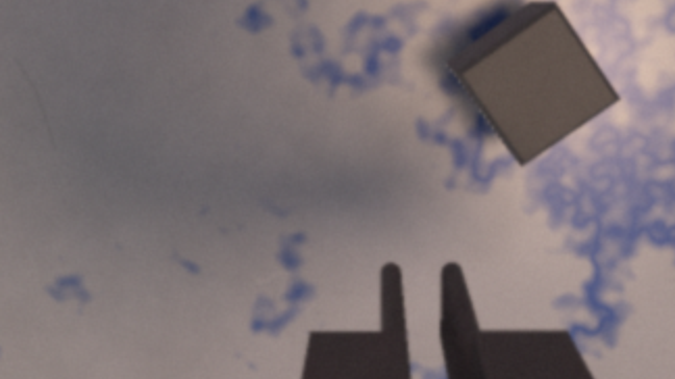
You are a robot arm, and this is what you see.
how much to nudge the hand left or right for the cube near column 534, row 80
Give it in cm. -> Probably 3.1 cm right.
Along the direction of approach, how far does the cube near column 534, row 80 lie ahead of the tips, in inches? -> Estimated 1.4 in.
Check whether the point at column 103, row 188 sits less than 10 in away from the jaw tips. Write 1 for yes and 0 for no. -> 1
